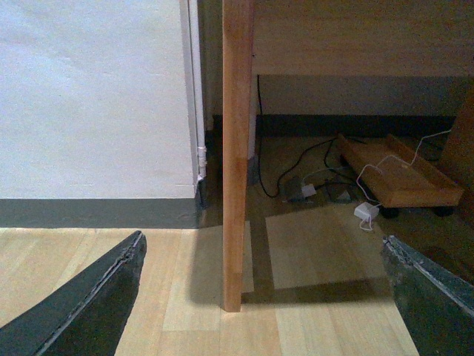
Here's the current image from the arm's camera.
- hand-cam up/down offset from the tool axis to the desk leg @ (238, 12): up: 0.069 meters
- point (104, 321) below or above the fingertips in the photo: below
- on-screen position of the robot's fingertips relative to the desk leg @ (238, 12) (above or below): below
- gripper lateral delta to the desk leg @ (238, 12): left: 0.007 meters
